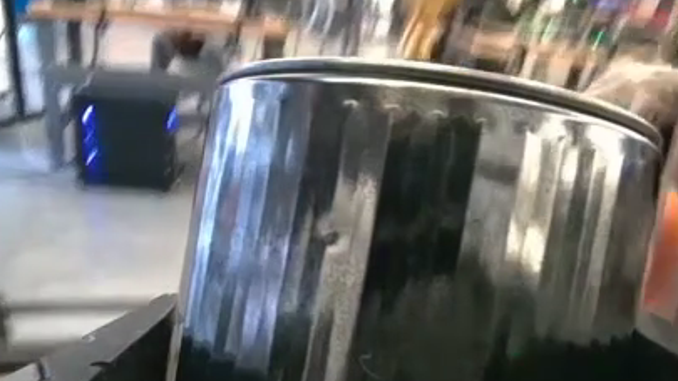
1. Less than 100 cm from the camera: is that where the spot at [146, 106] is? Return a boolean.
false
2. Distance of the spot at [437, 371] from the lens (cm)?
roughly 6.5 cm
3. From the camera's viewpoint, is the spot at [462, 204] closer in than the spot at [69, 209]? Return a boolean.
true
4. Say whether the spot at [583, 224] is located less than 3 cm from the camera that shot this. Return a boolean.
false
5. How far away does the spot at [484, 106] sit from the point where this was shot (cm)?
roughly 6.7 cm
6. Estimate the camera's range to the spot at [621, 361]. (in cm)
roughly 7.8 cm
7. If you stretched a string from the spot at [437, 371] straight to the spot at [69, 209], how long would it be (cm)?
roughly 272.0 cm
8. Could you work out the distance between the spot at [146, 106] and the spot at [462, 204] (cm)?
roughly 273.7 cm
